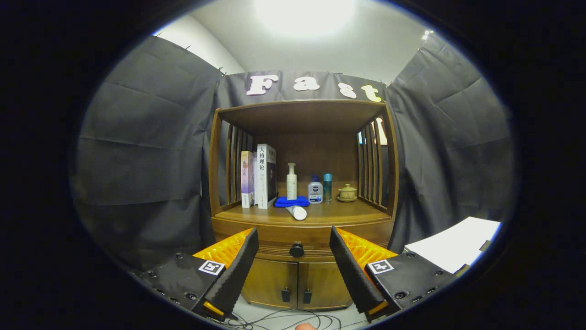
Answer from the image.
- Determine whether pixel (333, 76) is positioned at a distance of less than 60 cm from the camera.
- no
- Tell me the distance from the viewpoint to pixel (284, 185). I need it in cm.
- about 72.2 cm
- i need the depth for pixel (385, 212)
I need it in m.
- about 0.395 m
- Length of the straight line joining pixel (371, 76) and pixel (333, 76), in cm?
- about 55.5 cm
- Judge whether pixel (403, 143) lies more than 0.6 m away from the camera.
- yes
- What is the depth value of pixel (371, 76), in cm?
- about 126.7 cm
